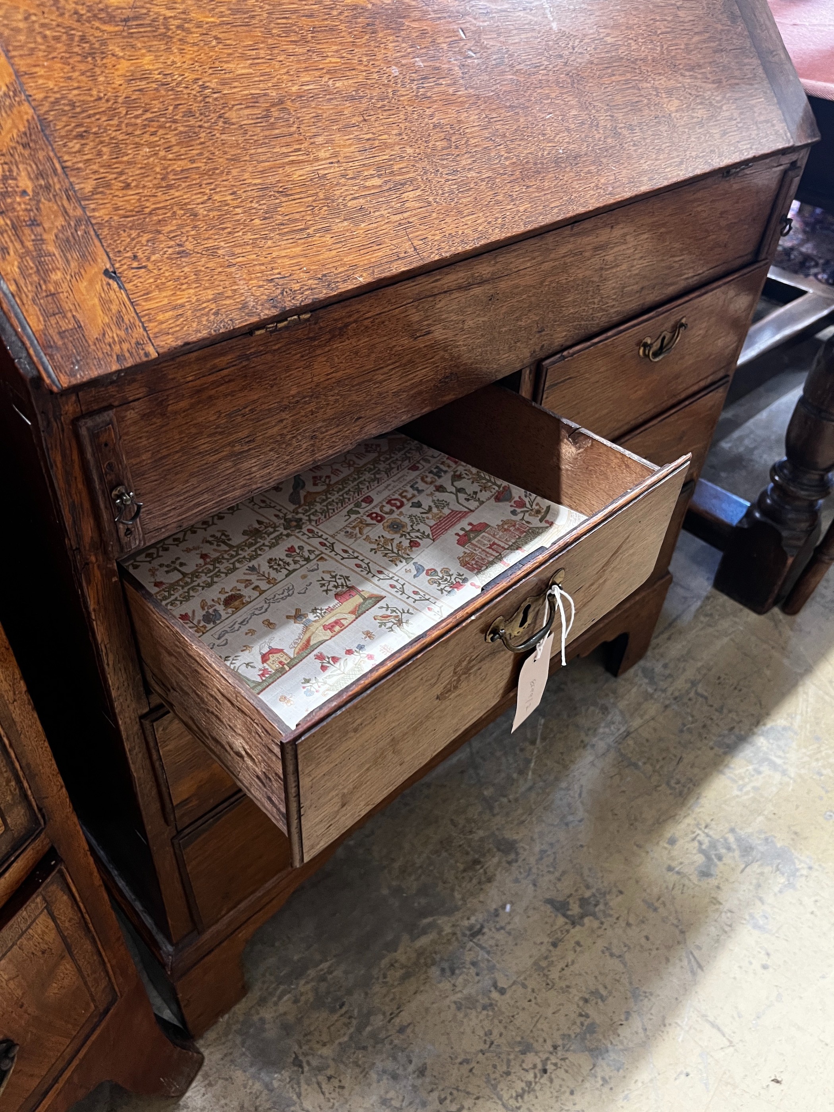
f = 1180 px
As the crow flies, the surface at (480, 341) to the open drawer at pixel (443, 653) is 313 mm.
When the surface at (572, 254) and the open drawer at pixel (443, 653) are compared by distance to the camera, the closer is the open drawer at pixel (443, 653).
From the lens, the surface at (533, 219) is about 1000 mm away.
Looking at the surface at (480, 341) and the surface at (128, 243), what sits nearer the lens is the surface at (128, 243).
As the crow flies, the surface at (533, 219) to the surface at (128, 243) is 362 mm.
